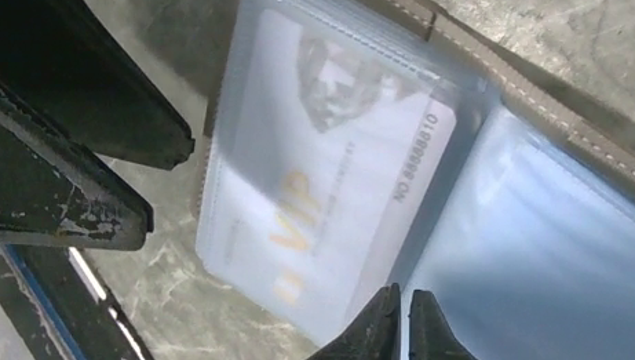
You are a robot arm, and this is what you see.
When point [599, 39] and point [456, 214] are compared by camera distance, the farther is point [456, 214].
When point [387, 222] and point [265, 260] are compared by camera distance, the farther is point [265, 260].
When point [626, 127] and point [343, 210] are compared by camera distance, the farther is point [343, 210].
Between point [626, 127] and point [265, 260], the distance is eleven centimetres.
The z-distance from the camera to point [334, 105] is fifteen centimetres.
